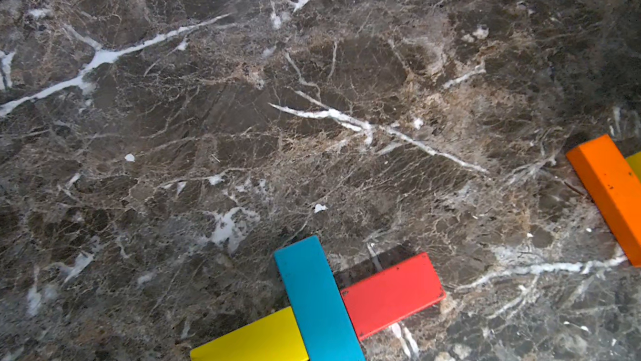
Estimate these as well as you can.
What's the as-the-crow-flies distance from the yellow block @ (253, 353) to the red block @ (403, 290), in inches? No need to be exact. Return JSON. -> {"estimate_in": 4}
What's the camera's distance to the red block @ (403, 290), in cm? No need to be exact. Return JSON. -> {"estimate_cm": 20}
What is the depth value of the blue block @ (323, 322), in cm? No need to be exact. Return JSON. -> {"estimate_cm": 19}
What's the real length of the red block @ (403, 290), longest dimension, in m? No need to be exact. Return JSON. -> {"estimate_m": 0.06}
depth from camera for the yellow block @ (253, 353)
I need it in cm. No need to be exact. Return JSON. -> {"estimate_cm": 18}
